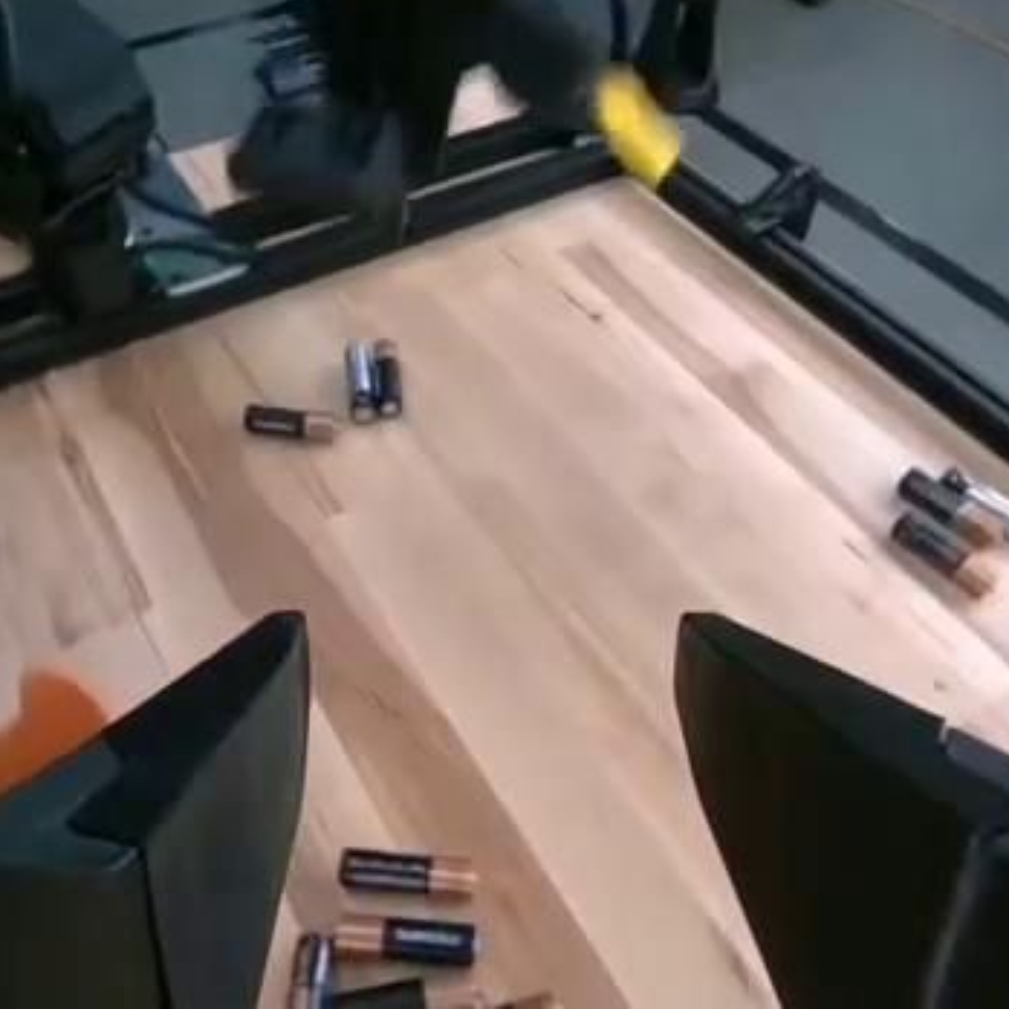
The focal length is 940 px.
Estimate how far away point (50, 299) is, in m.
0.521
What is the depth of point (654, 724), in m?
0.388
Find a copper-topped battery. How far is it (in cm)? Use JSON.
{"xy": [932, 498], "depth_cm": 44.6}
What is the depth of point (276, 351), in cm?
54.2
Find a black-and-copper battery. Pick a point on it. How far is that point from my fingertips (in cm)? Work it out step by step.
Where the fingertips would meet: pixel (511, 648), depth ≈ 10.9 cm
Black-and-copper battery: pixel (432, 941), depth ≈ 32.5 cm
Ahead = object depth - fingertip depth = 32.5 - 10.9 = 21.6 cm
Right of the fingertips ≈ -0.6 cm
Down from the fingertips ≈ 13.9 cm
Straight-line distance = √(ahead² + right² + down²) = √(21.6² + (-0.6)² + 13.9²) = 25.7 cm
